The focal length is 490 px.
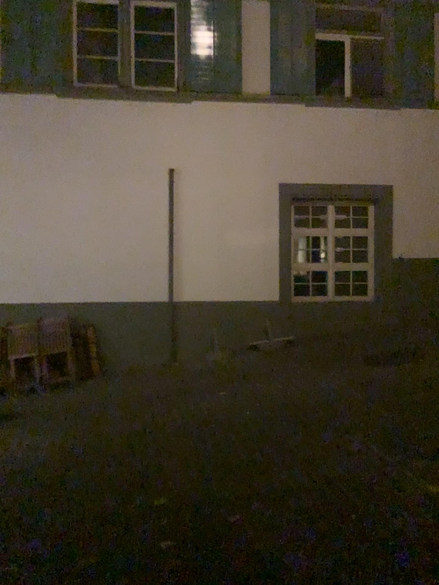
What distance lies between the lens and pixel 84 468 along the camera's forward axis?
3.92 meters

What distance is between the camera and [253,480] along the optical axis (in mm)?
3406

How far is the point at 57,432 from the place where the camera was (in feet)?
15.7

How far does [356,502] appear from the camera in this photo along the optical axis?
2.94 m

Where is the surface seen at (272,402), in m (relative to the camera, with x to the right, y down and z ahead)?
(0.53, 1.16, 4.88)

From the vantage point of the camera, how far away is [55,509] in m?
3.27

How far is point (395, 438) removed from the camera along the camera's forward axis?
12.5 feet

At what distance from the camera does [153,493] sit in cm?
337

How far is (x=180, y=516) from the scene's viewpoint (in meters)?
3.02

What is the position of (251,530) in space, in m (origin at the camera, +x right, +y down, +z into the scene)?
(0.19, 1.40, 2.81)

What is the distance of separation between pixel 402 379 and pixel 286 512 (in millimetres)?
2549

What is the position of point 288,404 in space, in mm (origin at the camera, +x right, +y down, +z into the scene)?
(676, 1150, 4758)

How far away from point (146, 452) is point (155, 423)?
2.18 feet

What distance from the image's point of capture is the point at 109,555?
270 cm
